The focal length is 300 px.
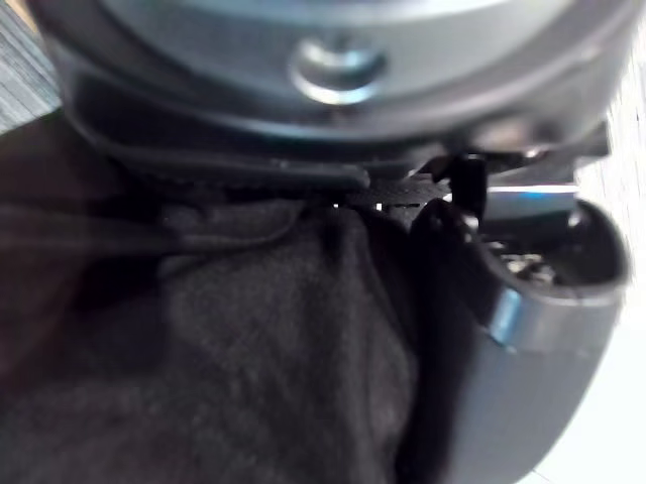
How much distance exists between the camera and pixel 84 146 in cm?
6.3

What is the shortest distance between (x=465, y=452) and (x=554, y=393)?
21 millimetres

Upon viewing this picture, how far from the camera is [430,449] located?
6.4 centimetres

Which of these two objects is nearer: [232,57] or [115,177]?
[232,57]

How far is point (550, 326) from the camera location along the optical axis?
0.049 meters

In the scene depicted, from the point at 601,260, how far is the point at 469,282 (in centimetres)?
2.6

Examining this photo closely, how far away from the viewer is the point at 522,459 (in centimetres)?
6.4

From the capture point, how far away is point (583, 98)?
4.7 cm

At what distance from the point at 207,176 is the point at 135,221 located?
0.059ft

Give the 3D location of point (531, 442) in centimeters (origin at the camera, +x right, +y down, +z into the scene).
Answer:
(4.0, 3.8, 6.2)

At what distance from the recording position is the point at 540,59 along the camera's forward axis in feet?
0.137

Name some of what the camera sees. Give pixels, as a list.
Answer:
- black garment [253,353]

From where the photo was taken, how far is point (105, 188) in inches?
2.47

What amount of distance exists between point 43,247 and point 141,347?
0.97 inches

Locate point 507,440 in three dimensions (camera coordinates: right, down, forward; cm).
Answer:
(3.5, 3.7, 6.1)

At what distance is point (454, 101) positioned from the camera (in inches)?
1.78
